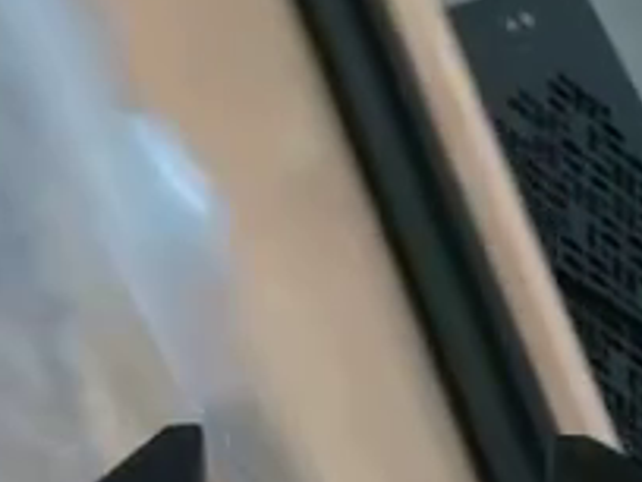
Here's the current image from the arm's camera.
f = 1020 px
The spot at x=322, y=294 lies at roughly 28.2 centimetres from the camera.
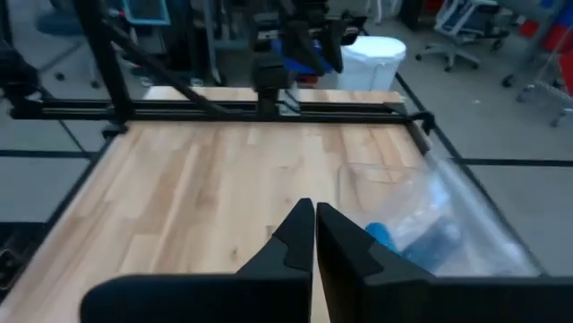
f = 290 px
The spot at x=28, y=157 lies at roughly 179.7 centimetres from the camera.
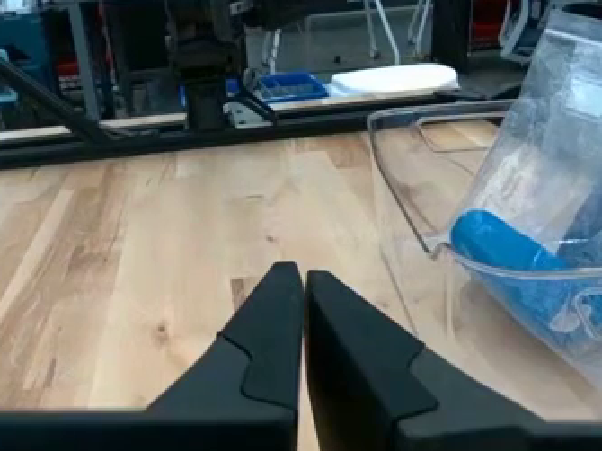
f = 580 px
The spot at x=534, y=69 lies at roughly 42.5 centimetres from the camera.
